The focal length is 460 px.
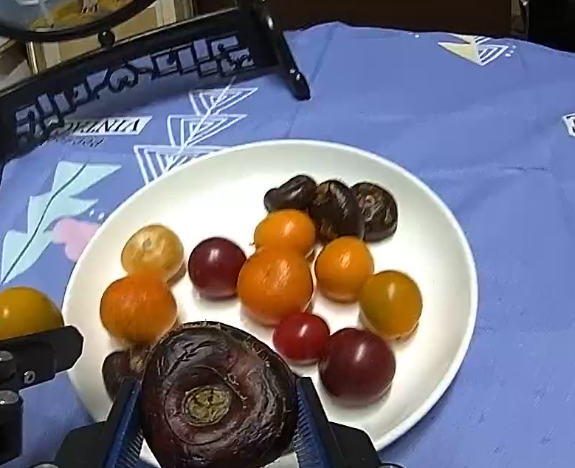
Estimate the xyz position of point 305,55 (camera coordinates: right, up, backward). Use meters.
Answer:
(0.028, 0.225, -0.546)

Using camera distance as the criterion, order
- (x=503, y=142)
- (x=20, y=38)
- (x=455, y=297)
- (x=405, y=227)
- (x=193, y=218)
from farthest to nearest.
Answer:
(x=20, y=38)
(x=503, y=142)
(x=193, y=218)
(x=405, y=227)
(x=455, y=297)

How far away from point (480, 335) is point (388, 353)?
80 mm

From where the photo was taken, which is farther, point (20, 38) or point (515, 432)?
point (20, 38)

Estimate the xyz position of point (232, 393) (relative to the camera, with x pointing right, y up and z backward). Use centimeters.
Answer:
(-1.3, -3.9, -10.6)

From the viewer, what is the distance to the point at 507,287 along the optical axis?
27.2cm

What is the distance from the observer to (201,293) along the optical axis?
27.9 centimetres

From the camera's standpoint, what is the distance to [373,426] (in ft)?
0.676

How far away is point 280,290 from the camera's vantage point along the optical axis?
9.82 inches

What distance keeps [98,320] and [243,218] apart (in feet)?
0.426

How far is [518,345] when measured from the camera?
9.55 inches

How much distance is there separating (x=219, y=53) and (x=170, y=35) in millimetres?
62

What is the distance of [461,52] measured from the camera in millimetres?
515

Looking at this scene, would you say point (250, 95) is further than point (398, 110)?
Yes

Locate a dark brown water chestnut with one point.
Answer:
(217, 408)

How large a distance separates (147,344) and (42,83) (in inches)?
14.37

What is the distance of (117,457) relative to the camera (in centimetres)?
7.9

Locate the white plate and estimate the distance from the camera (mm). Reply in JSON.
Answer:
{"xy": [438, 231], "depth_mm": 282}

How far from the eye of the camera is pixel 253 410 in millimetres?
104
